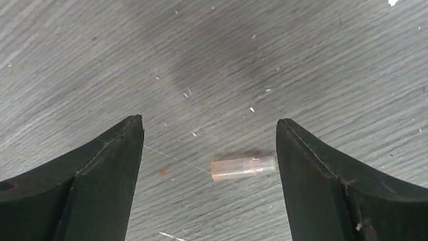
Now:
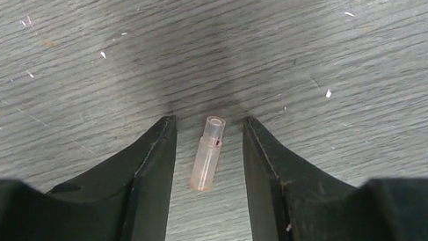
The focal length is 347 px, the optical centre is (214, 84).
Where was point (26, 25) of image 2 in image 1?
[188, 96]
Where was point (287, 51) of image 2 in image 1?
[415, 81]
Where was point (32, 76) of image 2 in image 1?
[195, 135]
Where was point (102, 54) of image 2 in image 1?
[251, 109]
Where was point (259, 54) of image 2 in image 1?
[389, 88]
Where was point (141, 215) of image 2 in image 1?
on the gripper
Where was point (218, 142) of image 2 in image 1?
hidden
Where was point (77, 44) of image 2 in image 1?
[230, 104]
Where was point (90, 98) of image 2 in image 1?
[244, 145]
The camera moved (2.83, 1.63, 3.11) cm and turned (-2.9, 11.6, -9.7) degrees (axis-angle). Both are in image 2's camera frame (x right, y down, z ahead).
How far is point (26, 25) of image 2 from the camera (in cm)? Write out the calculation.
Match in image 1: (188, 96)
Lens distortion: small
Without the rotation = (188, 96) rotated by (2.9, -11.6, 9.7) degrees = (115, 68)
Disparity in x = 115 - 26 = 89 px
Pixels from centre = 115 - 214 = -99 px
Depth = (focal length * move right - pixels from centre * move ahead) / disparity = (347 * 2.83 - (-99) * 3.11) / 89 = (982.01 - (-307.89)) / 89 = 1289.9 / 89 = 14.5 cm
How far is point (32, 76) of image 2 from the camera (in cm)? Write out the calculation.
Match in image 1: (195, 135)
Lens distortion: small
Without the rotation = (195, 135) rotated by (2.9, -11.6, 9.7) degrees = (116, 109)
Disparity in x = 116 - 32 = 84 px
Pixels from centre = 116 - 214 = -98 px
Depth = (focal length * move right - pixels from centre * move ahead) / disparity = (347 * 2.83 - (-98) * 3.11) / 84 = (982.01 - (-304.78)) / 84 = 1286.79 / 84 = 15.3 cm
